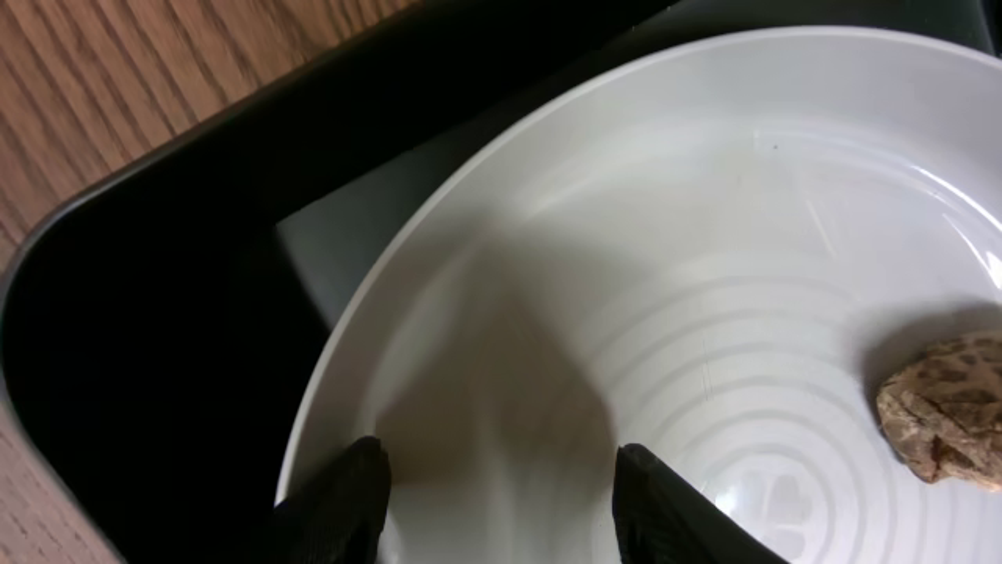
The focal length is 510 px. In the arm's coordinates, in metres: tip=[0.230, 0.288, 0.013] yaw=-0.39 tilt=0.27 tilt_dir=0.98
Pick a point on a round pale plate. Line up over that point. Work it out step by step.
Round pale plate: at (674, 268)
Spot straight below the gripper: (495, 438)
Offset right in the picture ≈ 0.036 m
Offset up in the picture ≈ 0.034 m
Picture right, in the arm's axes = (cos(yaw), sin(yaw)) = (cos(-0.39), sin(-0.39)) = (0.925, -0.380)
Picture up, in the arm's axes = (-sin(yaw), cos(yaw)) = (0.380, 0.925)
Move = offset right * picture right + offset up * picture up = 0.036 * (0.925, -0.380) + 0.034 * (0.380, 0.925) = (0.046, 0.018) m
Target = tip + move = (0.230, 0.288) + (0.046, 0.018) = (0.276, 0.306) m
Length of the move = sqrt(0.046^2 + 0.018^2) = 0.049 m
Lined up before moving (within 0.02 m)? 0.049 >= 0.02, so no
